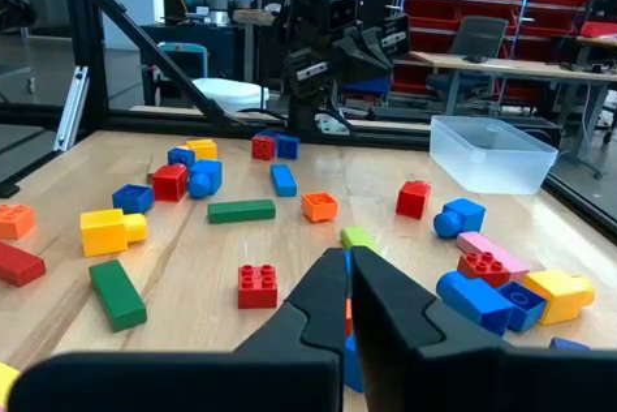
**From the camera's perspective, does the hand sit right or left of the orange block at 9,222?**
Right.

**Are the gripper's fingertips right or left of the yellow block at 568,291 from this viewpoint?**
Left.

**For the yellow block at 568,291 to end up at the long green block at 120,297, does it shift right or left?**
Left.

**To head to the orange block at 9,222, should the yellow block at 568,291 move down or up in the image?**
Up.

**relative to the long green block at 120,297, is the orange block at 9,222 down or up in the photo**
Up.

